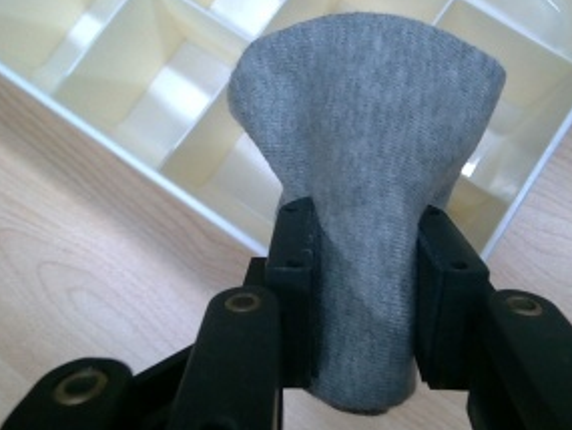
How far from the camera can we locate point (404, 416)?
0.649 feet

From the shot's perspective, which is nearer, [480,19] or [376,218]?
[376,218]

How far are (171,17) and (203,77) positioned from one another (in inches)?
1.24

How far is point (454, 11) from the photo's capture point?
0.595ft

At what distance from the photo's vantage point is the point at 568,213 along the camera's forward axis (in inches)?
7.96

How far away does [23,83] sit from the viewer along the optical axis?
158 millimetres

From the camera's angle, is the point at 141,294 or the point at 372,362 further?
the point at 141,294

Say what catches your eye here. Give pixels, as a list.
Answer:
- rolled sock [368,169]

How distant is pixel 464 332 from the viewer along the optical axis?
0.237ft

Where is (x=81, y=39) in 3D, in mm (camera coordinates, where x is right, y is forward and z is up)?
(-110, 247, 95)

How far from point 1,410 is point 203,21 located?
8.29 inches

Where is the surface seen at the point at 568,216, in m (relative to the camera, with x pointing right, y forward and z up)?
(0.139, 0.202, 0.000)

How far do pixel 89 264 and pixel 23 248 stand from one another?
0.037 meters

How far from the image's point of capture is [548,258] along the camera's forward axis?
0.657 feet

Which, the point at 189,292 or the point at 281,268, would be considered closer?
the point at 281,268

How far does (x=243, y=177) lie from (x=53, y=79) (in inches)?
4.65

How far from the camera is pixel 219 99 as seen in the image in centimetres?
18.3

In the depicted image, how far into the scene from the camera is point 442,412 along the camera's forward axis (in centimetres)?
19.6
